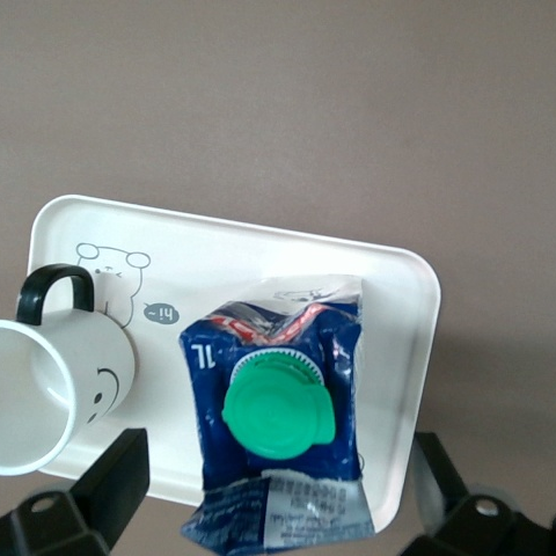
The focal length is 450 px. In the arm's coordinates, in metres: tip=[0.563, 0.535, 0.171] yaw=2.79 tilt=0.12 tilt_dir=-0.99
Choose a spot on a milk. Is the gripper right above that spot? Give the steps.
Milk: at (277, 417)
Spot straight below the gripper: (285, 442)
Error right in the image ≈ 0.002 m
Error up in the image ≈ 0.020 m
Image right, in the arm's axes = (cos(yaw), sin(yaw)) = (cos(2.79), sin(2.79)) = (-0.939, 0.344)
Image up, in the arm's axes = (-sin(yaw), cos(yaw)) = (-0.344, -0.939)
Move = error right * image right + error up * image up = 0.002 * (-0.939, 0.344) + 0.020 * (-0.344, -0.939) = (-0.009, -0.018) m
Target = tip + move = (0.563, 0.535) + (-0.009, -0.018) = (0.554, 0.517) m
Distance to move = sqrt((-0.009)^2 + (-0.018)^2) = 0.02012 m
Lined up (within 0.02 m)? 0.02012 >= 0.02, so no
